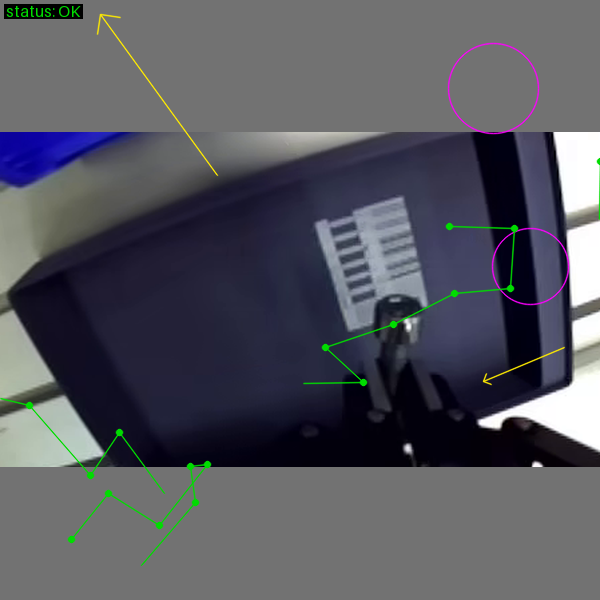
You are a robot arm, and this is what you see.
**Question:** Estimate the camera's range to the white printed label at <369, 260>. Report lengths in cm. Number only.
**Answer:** 20.3

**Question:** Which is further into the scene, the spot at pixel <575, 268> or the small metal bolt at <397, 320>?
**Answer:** spot at pixel <575, 268>

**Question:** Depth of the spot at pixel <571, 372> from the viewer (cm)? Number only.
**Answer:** 20.6

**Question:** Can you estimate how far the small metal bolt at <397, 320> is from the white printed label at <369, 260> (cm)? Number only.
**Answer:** 4.7

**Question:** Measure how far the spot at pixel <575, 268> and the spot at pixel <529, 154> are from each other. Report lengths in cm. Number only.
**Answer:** 8.1

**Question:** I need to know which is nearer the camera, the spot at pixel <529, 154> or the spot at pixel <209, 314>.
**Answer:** spot at pixel <529, 154>

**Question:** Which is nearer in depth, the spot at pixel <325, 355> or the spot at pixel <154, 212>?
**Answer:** spot at pixel <154, 212>

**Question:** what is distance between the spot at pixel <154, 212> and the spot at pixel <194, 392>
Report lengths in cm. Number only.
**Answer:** 8.4

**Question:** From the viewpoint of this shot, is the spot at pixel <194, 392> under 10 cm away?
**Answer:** no

